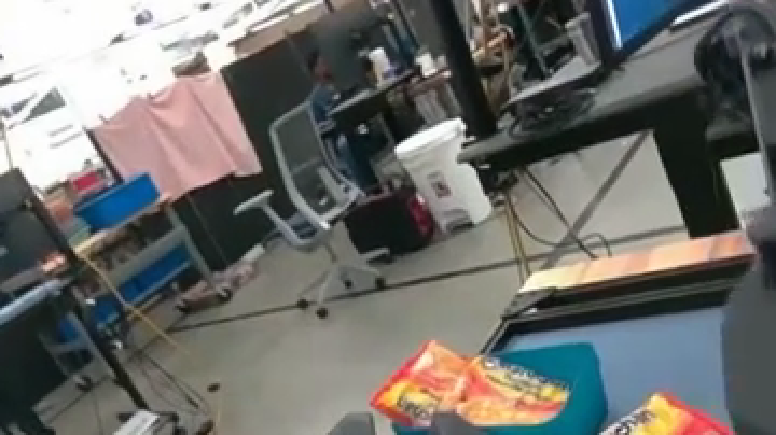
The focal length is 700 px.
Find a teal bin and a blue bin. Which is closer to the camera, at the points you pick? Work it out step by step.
Teal bin: at (570, 360), depth ≈ 67.6 cm
Blue bin: at (108, 207), depth ≈ 475.2 cm
Depths: 67.6 < 475.2
Closer to the camera: teal bin
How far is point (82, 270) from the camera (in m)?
3.26
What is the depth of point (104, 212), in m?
4.73
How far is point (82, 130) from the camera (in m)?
5.40
